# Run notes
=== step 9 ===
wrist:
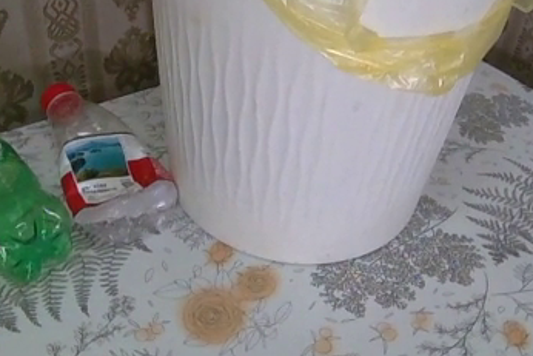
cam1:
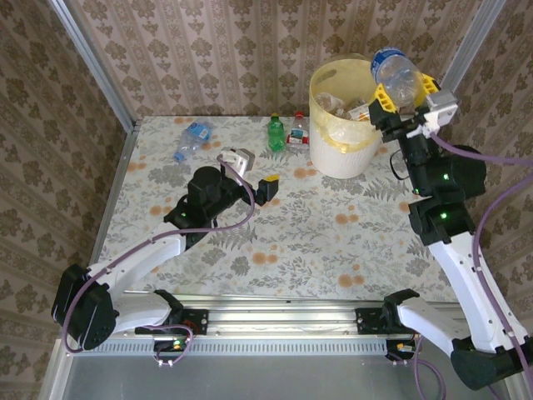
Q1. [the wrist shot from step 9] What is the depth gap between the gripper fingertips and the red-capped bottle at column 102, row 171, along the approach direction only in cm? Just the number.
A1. 33.0

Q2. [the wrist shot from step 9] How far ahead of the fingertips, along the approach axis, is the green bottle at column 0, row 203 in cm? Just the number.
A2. 26.7

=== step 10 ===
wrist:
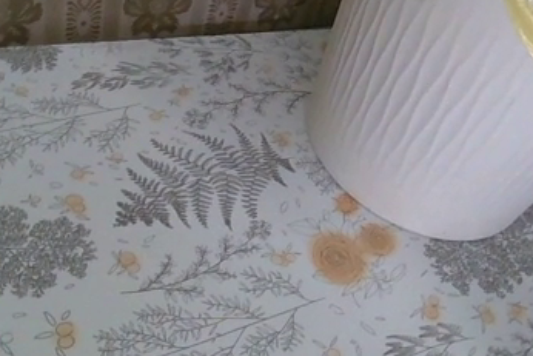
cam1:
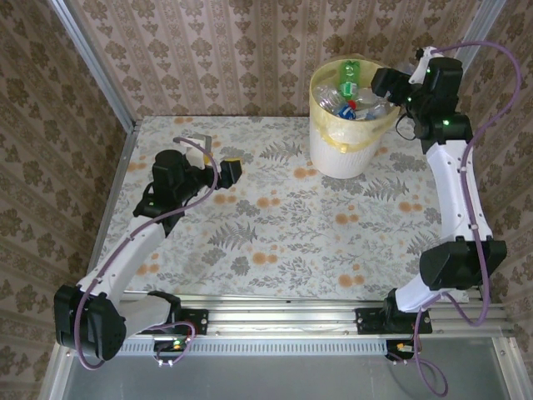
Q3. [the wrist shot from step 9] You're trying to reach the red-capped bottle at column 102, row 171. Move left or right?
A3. left

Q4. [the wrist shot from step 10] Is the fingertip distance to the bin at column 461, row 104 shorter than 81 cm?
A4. Yes.

